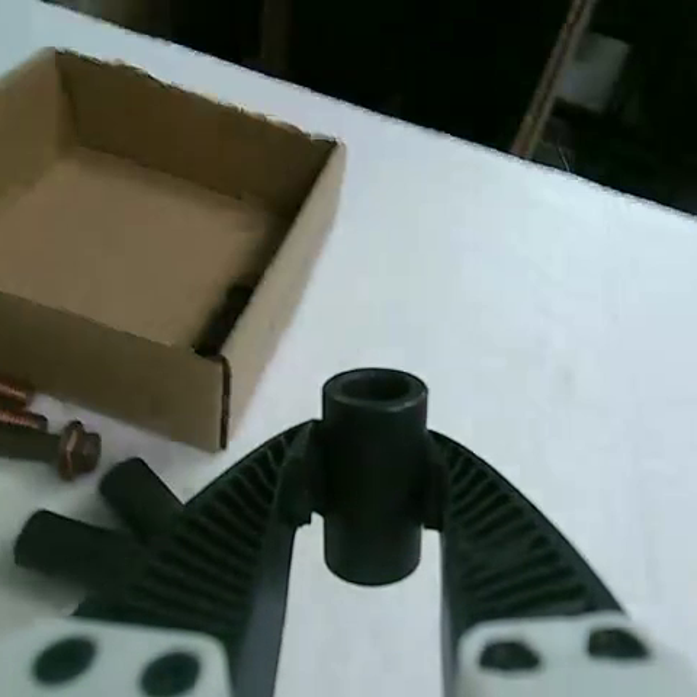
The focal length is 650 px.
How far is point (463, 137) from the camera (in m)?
0.932
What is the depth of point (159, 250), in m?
0.318
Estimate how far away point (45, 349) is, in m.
0.240
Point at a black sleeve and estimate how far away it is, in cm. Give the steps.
Pixel: (373, 465)
Edge pixels: (374, 586), (379, 369)
Span in pixels = √((379 − 374)² + (586 − 369)²) = 217 px
True span ≈ 4.1 cm
Depth = focal length × true span ÷ span in pixels = 650 × 4.1 ÷ 217 = 12.3 cm
